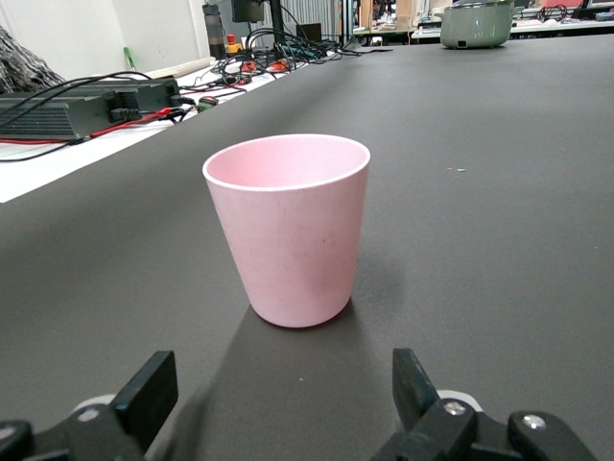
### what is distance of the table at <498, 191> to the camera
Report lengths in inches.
12.3 in.

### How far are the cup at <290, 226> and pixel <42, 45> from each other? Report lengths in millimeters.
2703 mm.

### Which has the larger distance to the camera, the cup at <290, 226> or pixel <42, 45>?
Pixel <42, 45>.

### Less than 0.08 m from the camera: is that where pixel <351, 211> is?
No.

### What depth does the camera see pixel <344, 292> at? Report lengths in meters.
0.191 m.

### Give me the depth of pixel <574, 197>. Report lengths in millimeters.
294 mm.

